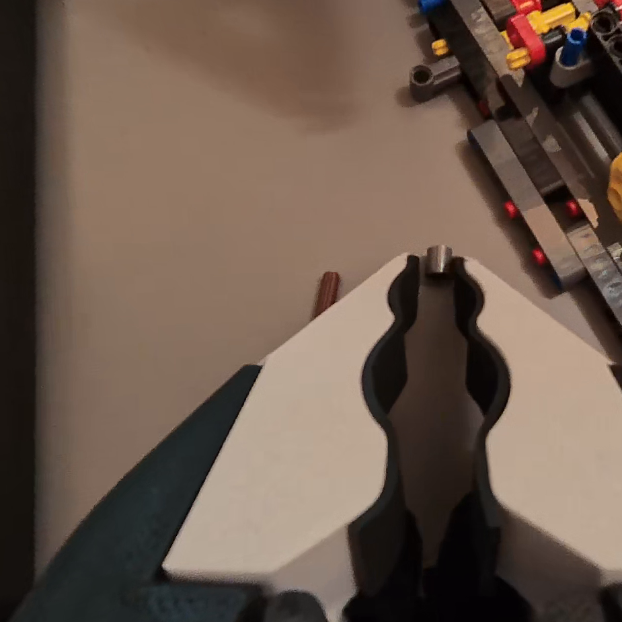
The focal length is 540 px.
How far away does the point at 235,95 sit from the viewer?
6.93 inches

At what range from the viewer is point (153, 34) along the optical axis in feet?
0.610

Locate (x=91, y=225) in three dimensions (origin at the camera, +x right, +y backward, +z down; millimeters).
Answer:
(-57, -172, -24)

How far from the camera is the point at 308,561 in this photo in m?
0.066

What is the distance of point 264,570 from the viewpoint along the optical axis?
66mm

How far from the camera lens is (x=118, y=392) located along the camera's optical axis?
6.21 inches

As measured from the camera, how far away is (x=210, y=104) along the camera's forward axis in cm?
17.6

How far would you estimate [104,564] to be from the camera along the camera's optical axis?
7.2 cm

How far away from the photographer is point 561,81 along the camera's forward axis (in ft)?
0.446

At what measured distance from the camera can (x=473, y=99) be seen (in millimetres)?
162
